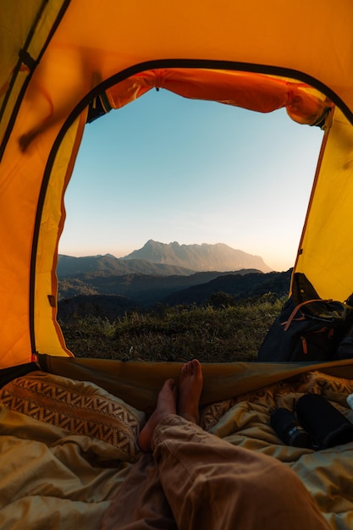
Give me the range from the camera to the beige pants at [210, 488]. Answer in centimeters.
78.1 cm.
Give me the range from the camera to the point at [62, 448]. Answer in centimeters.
109.1 cm.
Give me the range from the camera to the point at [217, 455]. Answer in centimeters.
83.6 cm.
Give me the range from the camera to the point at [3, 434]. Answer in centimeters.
112.8 cm.
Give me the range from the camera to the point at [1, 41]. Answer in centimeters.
108.7 cm.
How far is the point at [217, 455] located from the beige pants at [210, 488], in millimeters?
71 mm.
